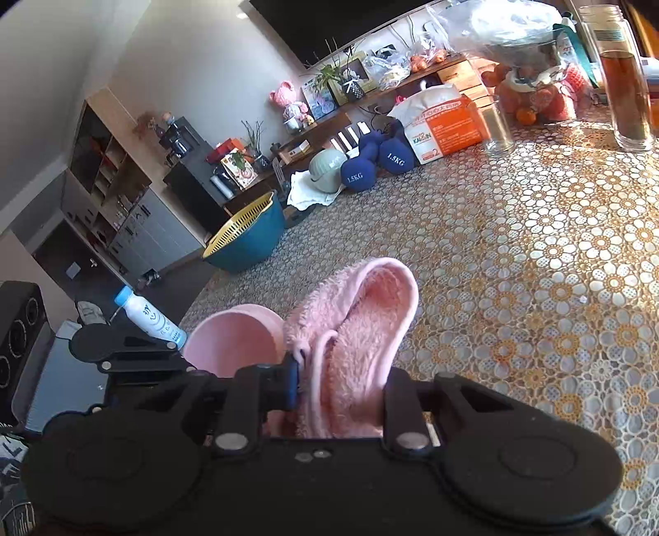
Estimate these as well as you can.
Can you tell how far the pink towel at [354, 330] is from the camera?
0.4 feet
Is point [474, 76] nearer to the camera than point [401, 117], or the other way round?
point [401, 117]
Need depth of point [180, 239] from the camera.
10.4 feet
Could you check if point [272, 121] is closer to the camera than 3.4 feet?
no
Say whether point [357, 124] sits closer to the lens than point [141, 249] does.
yes
What's the distance to point [529, 74] from the camera position?
1.0 feet
